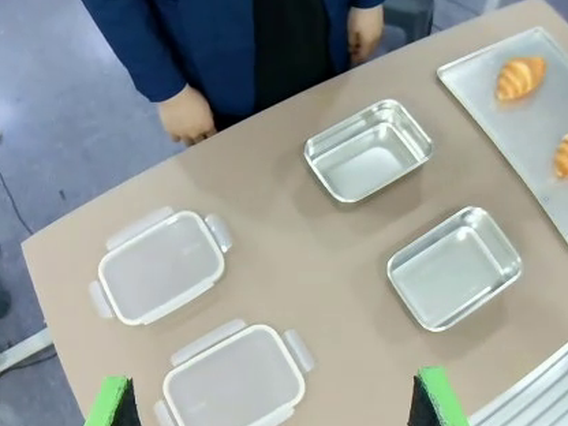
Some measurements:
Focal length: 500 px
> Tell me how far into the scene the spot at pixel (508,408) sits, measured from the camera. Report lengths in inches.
Close to 30.0 inches.
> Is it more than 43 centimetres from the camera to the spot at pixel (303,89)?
yes
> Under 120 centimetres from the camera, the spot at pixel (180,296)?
yes
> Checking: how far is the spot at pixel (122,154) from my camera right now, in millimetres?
That's 1886 millimetres.
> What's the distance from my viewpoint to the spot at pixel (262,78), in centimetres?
That's 84.7 centimetres.
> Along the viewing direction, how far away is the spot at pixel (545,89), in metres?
It's about 0.855 metres away.
